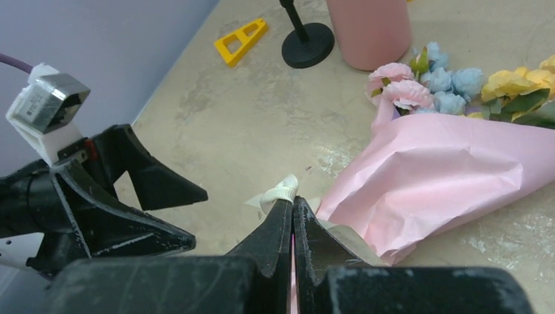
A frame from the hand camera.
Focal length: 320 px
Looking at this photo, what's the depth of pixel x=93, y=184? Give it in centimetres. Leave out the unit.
26
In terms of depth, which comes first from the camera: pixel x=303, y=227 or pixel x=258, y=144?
pixel x=303, y=227
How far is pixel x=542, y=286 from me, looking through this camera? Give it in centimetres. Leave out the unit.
33
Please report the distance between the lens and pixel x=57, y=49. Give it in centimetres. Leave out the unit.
67
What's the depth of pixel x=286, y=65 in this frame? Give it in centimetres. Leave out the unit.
65
